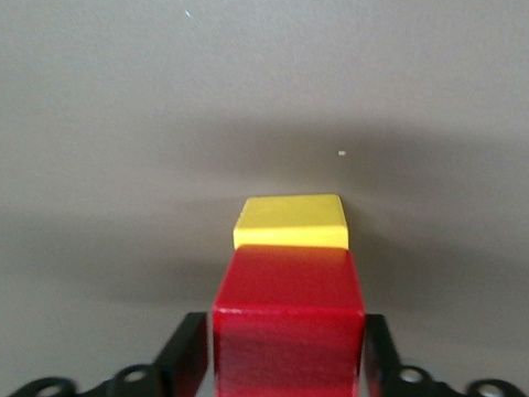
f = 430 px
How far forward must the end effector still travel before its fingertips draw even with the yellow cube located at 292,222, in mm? The forward distance from the fingertips along the gripper's axis to the yellow cube located at 292,222 is 27 mm.
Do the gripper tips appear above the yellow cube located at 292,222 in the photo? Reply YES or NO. NO.
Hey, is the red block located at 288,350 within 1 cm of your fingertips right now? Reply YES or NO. NO
